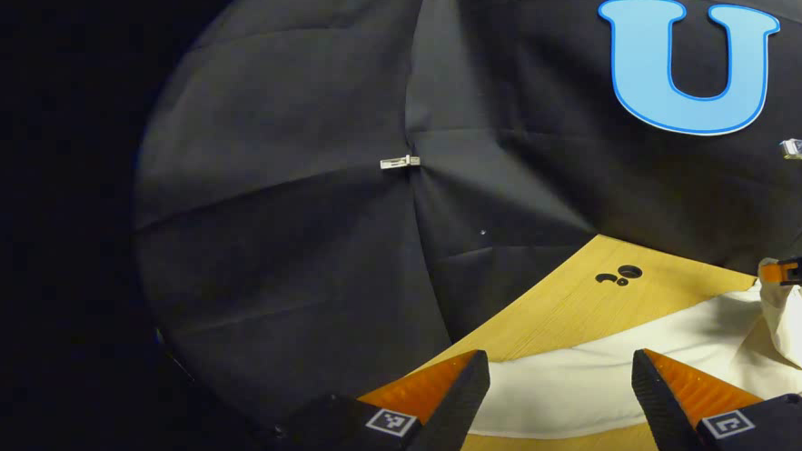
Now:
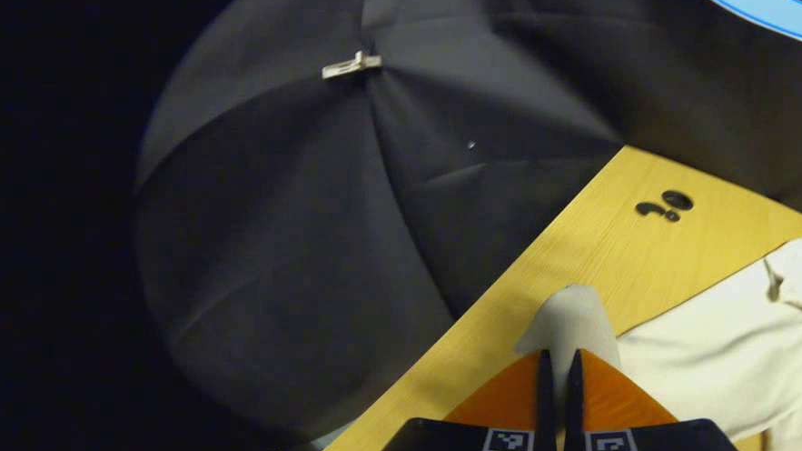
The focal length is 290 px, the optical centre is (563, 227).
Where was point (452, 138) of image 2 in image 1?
[470, 226]
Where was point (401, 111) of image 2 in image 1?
[433, 202]
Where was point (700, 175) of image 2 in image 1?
[654, 253]
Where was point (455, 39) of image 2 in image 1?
[473, 152]
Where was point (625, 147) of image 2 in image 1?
[597, 236]
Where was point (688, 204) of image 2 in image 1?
[638, 273]
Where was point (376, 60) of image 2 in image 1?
[417, 160]
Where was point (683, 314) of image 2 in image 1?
[617, 341]
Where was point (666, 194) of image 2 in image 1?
[621, 267]
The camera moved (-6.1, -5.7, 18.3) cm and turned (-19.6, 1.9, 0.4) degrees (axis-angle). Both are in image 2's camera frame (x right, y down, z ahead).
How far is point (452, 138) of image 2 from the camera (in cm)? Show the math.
Match in image 1: (470, 226)
Lens distortion: too large to triangulate
Estimated depth ≈ 50.0 cm
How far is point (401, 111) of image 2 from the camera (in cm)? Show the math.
Match in image 1: (433, 202)
Lens distortion: too large to triangulate
Estimated depth ≈ 41.8 cm
